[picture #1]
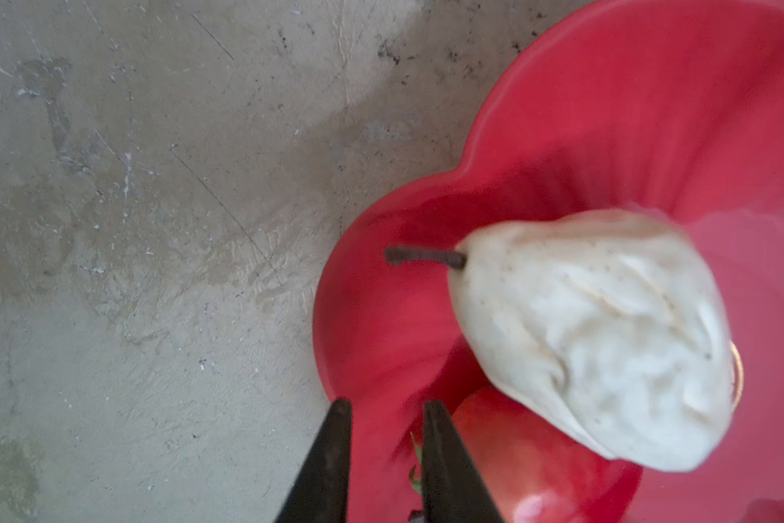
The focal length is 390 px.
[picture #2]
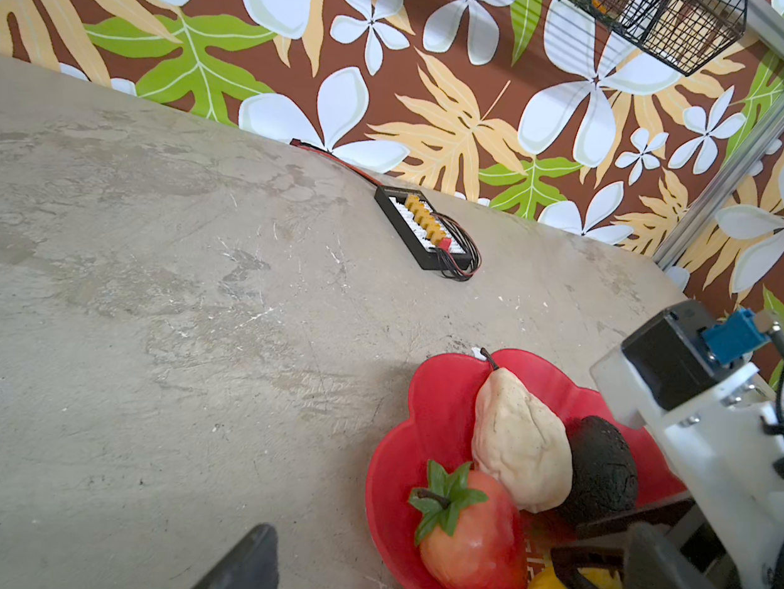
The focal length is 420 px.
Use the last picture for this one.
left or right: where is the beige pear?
right
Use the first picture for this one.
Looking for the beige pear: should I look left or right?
right
